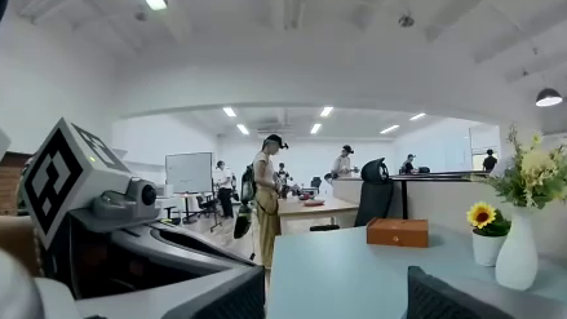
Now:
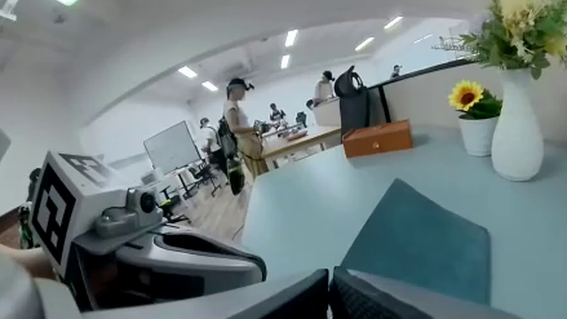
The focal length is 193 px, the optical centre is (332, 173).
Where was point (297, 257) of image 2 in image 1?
out of view
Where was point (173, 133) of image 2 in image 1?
[196, 159]
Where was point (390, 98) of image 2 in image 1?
[411, 194]
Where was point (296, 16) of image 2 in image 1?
[338, 95]
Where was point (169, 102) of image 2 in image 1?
[203, 130]
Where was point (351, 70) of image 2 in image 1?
[382, 161]
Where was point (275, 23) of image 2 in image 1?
[318, 97]
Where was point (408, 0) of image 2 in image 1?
[438, 100]
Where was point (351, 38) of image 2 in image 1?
[379, 121]
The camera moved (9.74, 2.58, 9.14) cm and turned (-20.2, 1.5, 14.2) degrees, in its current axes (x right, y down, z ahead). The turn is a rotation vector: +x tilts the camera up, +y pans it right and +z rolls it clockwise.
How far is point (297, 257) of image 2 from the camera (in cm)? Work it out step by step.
Match in image 1: out of view, so can't triangulate
Depth ≈ 29.7 cm
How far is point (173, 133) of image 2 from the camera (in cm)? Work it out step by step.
Match in image 1: (196, 159)
Lens distortion: too large to triangulate
Depth ≈ 325.2 cm
